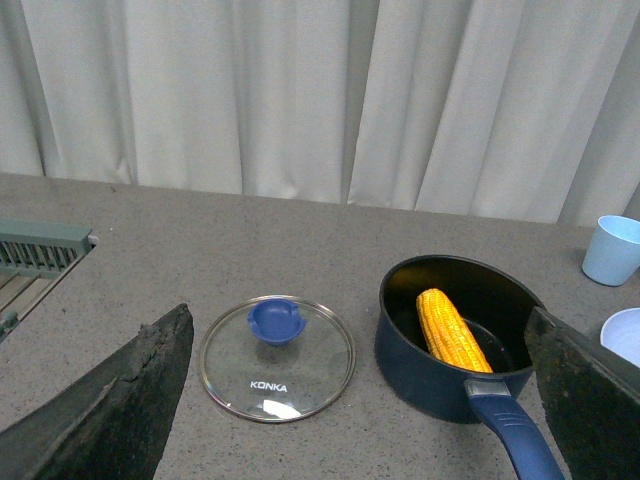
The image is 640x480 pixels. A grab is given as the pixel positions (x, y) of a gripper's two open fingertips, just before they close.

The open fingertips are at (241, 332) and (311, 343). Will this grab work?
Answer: Yes

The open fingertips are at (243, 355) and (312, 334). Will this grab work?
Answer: Yes

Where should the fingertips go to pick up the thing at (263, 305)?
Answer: [[238, 340], [313, 339]]

